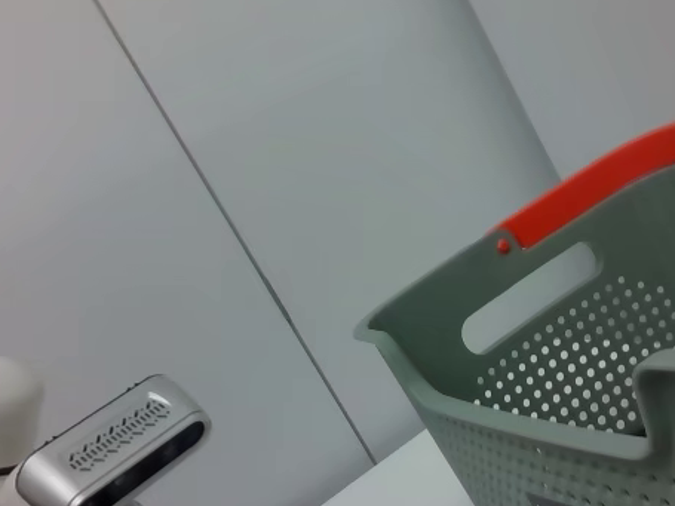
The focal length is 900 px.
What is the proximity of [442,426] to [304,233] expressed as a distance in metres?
0.44

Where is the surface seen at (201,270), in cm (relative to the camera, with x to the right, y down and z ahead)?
(-12.9, 1.7, 85.6)

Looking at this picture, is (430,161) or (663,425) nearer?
(663,425)

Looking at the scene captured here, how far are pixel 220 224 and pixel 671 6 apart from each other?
1.444 ft

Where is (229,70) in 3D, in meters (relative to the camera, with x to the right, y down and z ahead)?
(-0.103, -0.174, 0.870)

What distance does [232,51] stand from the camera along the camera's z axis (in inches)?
34.31

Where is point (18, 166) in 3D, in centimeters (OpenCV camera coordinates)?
(-28.1, -7.5, 81.3)

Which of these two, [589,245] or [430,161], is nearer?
[589,245]

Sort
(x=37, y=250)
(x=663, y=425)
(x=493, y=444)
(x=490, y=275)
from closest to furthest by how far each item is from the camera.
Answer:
(x=663, y=425) → (x=493, y=444) → (x=490, y=275) → (x=37, y=250)

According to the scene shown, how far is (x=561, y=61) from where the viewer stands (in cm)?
80.3

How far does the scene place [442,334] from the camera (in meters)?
0.57

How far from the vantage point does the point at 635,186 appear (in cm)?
60.7

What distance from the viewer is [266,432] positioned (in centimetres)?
87.0

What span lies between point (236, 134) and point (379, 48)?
0.564ft

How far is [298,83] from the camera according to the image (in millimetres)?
889

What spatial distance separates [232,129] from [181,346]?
0.21m

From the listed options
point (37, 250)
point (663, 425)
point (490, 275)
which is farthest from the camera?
point (37, 250)

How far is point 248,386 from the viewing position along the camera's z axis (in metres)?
0.87

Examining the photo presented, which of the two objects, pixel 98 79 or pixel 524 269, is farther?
pixel 98 79

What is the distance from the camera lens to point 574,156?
0.88 metres

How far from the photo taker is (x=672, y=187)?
1.973ft

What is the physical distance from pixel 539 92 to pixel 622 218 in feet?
0.97

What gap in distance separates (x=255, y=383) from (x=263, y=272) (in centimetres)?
10.8
